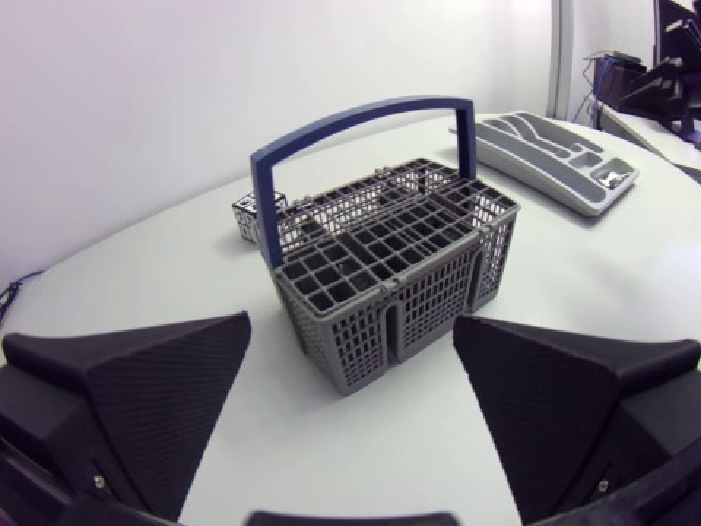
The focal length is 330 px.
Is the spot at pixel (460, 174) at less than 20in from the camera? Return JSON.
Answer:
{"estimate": true}
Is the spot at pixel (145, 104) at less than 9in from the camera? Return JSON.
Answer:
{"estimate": false}
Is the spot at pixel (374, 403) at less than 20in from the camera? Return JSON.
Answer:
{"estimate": true}
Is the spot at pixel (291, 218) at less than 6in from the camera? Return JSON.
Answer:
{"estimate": false}
